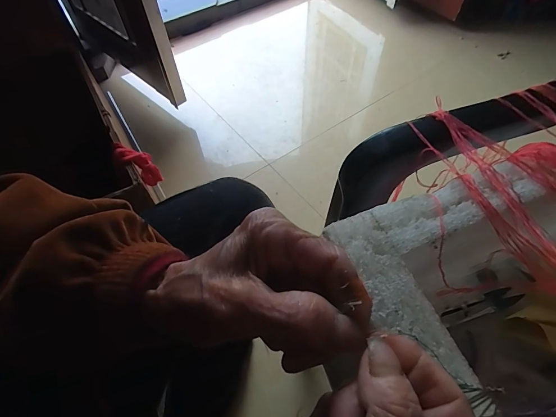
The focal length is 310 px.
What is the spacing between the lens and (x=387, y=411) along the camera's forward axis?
11.4 cm

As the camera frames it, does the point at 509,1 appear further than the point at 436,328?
Yes

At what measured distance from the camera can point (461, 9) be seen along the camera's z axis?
4.156 feet

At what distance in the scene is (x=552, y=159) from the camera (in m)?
0.228

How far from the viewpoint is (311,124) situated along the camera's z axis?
73.29 inches

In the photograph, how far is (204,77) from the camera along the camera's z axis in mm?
1462

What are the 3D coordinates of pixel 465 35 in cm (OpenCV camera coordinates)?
(75.4, -69.5, 126.6)

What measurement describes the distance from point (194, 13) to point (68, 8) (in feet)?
1.571

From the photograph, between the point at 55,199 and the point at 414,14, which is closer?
the point at 55,199

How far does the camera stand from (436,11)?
4.192 ft

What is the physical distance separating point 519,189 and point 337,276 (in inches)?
6.49

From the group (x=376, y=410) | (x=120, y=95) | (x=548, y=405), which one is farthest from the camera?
(x=120, y=95)

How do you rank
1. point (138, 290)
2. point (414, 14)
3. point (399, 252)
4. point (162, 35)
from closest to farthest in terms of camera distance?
point (138, 290) → point (399, 252) → point (162, 35) → point (414, 14)

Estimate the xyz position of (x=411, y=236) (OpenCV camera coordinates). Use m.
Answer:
(0.084, 0.018, 0.198)

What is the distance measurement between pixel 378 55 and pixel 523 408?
146.7 cm

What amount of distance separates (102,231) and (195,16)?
1.453 m

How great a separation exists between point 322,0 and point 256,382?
1.647 meters

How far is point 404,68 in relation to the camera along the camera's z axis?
1393 millimetres

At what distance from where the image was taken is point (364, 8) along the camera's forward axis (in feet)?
4.660

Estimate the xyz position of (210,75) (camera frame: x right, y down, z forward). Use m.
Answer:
(-0.315, -0.618, 1.464)

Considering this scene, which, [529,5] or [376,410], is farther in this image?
[529,5]

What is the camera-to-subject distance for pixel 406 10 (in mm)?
1323

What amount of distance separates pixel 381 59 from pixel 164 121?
1.006 meters
